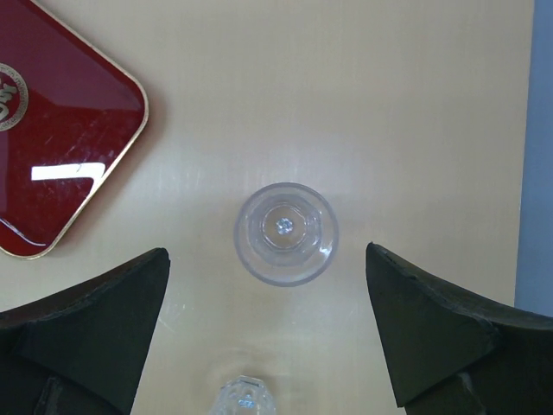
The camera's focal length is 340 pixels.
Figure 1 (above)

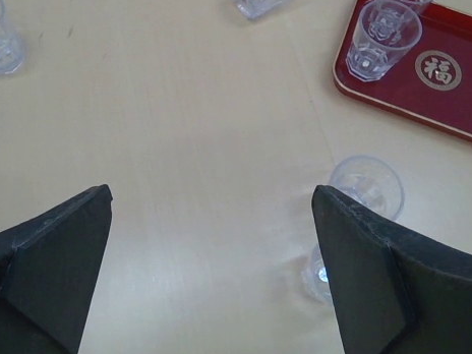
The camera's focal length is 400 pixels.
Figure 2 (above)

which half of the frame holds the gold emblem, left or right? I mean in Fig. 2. right
